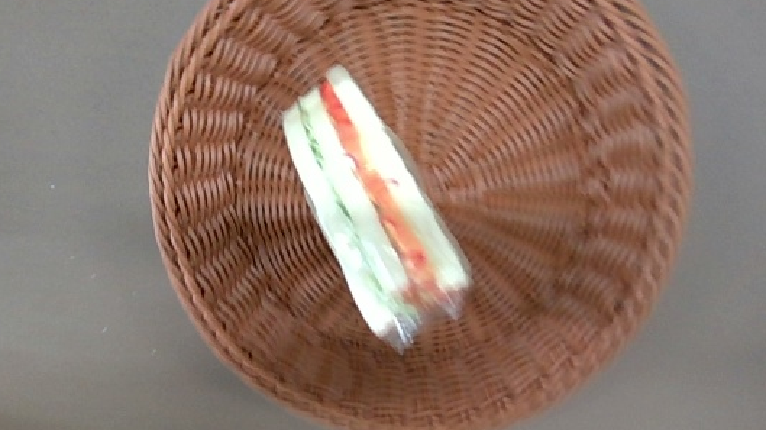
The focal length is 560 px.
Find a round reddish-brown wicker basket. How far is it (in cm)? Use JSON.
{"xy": [569, 149], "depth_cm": 33.8}
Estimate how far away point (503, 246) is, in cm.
35.7
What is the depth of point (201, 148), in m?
0.315
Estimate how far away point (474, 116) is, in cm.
33.3
